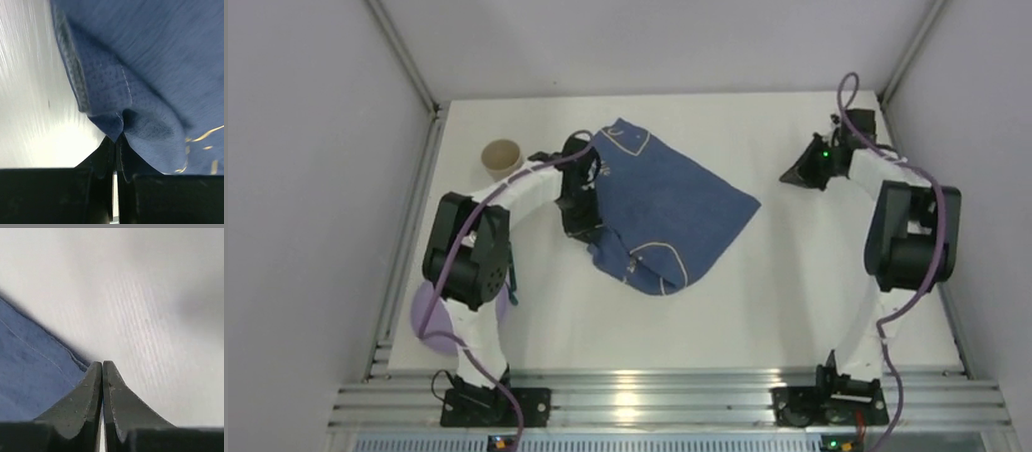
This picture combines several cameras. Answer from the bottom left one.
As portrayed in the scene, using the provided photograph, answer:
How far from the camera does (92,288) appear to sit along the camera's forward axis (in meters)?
0.183

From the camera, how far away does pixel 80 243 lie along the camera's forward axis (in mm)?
174

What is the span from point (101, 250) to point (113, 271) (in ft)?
0.047

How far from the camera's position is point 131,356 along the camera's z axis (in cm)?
18.7

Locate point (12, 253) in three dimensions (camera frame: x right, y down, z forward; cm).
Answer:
(-7.5, -6.5, 21.4)

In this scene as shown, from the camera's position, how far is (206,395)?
166mm

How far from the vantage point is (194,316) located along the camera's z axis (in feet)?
0.495

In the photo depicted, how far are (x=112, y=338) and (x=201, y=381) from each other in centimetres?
6.1

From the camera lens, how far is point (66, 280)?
19.3cm

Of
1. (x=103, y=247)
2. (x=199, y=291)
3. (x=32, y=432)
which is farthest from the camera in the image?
(x=103, y=247)

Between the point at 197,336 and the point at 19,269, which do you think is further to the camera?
the point at 19,269

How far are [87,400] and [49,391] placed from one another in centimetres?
17.0

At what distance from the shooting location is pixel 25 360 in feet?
0.852

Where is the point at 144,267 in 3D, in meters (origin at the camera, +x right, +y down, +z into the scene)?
(0.018, -0.039, 0.155)

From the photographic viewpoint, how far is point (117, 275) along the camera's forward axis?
167 mm

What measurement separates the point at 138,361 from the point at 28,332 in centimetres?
10.5

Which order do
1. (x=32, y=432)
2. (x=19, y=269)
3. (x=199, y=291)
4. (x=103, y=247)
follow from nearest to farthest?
(x=32, y=432)
(x=199, y=291)
(x=103, y=247)
(x=19, y=269)

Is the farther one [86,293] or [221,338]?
[86,293]

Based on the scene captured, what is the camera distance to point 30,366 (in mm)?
259

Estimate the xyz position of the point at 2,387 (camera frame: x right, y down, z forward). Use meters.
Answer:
(-0.115, 0.050, 0.305)

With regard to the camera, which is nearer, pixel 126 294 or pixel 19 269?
pixel 126 294

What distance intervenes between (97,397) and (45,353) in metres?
0.148

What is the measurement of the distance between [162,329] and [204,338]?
0.079 feet
